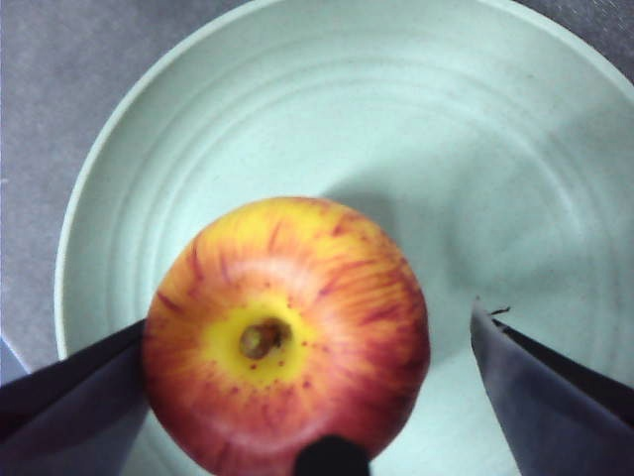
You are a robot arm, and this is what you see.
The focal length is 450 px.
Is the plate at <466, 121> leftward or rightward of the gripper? It's right for the plate at <466, 121>.
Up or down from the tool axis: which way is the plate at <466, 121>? The gripper should go up.
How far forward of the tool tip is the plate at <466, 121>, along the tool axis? About 3.3 centimetres, forward only.
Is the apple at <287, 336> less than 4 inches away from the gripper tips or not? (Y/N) Y.
